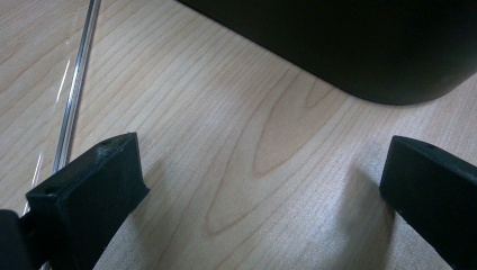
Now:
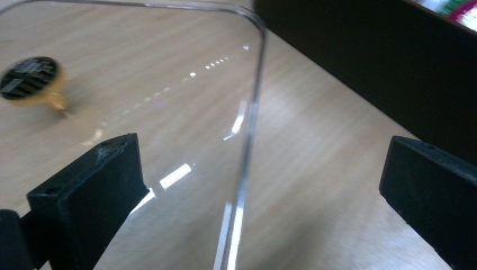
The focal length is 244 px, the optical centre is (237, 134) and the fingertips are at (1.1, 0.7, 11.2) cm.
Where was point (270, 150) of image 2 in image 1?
[106, 113]
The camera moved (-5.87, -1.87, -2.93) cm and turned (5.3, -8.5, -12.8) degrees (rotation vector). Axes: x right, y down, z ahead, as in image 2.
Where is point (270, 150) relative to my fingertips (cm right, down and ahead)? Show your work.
Match in image 1: (106, 113)
Lens distortion: small
Without the rotation = (106, 113) rotated by (-5.3, 8.5, 12.8) degrees = (155, 113)
Disparity in x = 155 − 270 = -115 px
Pixels from centre = 155 − 237 = -82 px
Depth = (focal length × move right − pixels from centre × move ahead) / disparity = (244 × (-5.87) − (-82) × (-2.93)) / (-115) = (-1432.28 − 240.26) / (-115) = -1672.54 / (-115) = 14.5 cm
Right of the camera = (x − centre x) × depth / focal length = (270 − 237) × 14.5 / 244 = 2.0 cm
Down from the camera = (y − centre y) × depth / focal length = (150 − 134) × 14.5 / 244 = 1.0 cm
From the fingertips = (right, down, depth) − fingertips = (2.0, 1.0, 14.5) − (1.1, 0.7, 11.2) = (0.9, 0.3, 3.3) cm
Is that point where the fingertips would close? no
